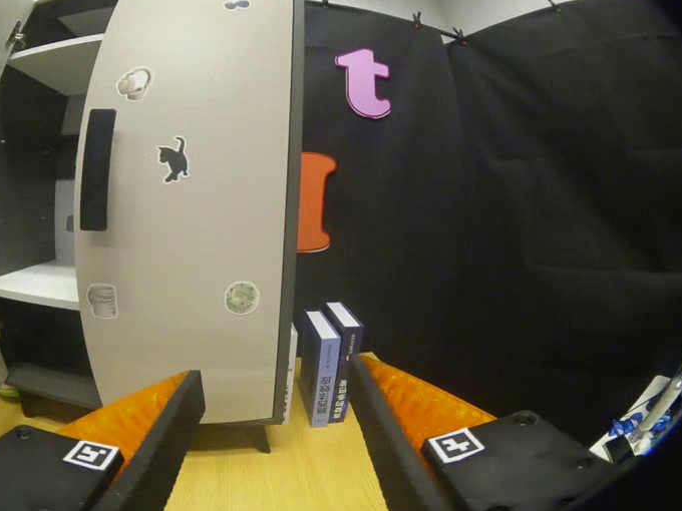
Q1. Which is farther away in this picture, the surface at (295, 302) or the surface at (280, 271)?
A1. surface at (295, 302)

Q2. What's the distance from my viewpoint to the white cabinet at pixel (63, 59) (centimetres)? Leave out the unit.
A2. 30.2

Q3. Which object has the greater depth, the surface at (323, 23) or the surface at (296, 180)?
A3. surface at (323, 23)

Q4. In this picture, how far from the camera is the surface at (299, 148) (centimetres)? Leave out the unit.
A4. 38.0

Q5. What distance separates the surface at (267, 299) from the camera (centimetres)? Leave out the unit.
A5. 39.8

Q6. Can you measure the surface at (267, 299) to the surface at (323, 23) (centimetres)? Leave out the unit.
A6. 105.7

